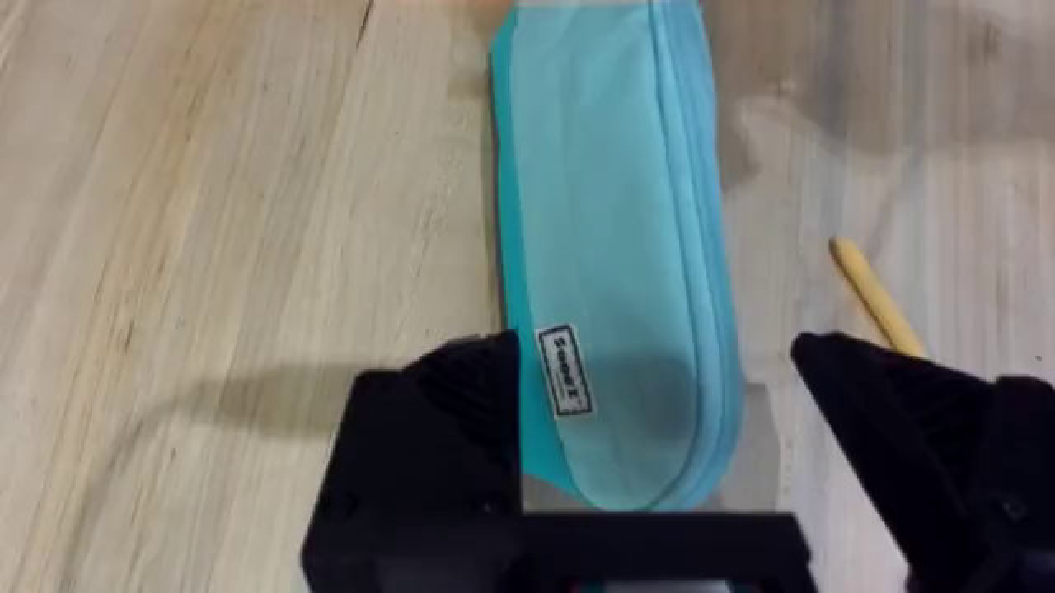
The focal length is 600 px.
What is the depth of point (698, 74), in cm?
20.7
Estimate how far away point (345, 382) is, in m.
0.248
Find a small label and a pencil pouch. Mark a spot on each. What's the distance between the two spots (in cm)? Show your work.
Small label: pixel (557, 345), depth ≈ 22.4 cm
Pencil pouch: pixel (620, 318), depth ≈ 20.4 cm
Offset across the image ≈ 2.3 cm
Depth offset = 22.4 − 20.4 = 2.0 cm
Distance = √(offset across the image² + depth offset²) = √(2.3² + 2.0²) = 3.0 cm
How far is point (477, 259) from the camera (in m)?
0.268
